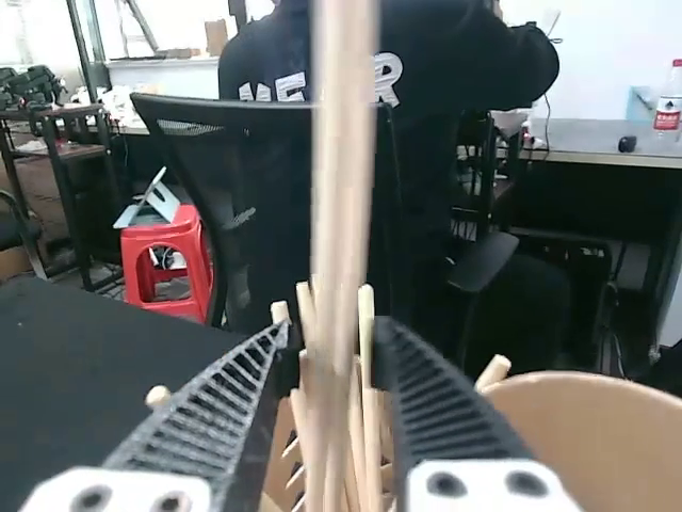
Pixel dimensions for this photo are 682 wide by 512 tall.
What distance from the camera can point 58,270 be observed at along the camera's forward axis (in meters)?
2.111

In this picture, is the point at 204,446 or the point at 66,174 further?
the point at 66,174

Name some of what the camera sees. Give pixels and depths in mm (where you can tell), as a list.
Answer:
- white wall (607, 44): 1626 mm
- pale wooden chopstick (341, 213)

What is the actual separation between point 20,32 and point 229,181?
7.211ft

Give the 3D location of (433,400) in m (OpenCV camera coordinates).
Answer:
(0.020, 0.030, 0.097)

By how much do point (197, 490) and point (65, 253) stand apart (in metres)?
2.463

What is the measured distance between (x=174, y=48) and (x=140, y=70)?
232mm

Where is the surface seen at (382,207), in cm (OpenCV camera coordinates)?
(5.9, -5.2, 60.4)

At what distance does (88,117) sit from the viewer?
2.004 m

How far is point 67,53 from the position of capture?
2351mm

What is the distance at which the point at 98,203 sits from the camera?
2.118 m

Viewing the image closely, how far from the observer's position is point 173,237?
63.76 inches

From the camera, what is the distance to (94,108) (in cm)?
195.9

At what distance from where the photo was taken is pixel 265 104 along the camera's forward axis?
1.971 feet

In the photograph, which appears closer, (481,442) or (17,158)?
(481,442)

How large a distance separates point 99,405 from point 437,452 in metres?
0.370

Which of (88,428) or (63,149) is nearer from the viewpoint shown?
(88,428)

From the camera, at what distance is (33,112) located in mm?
1821
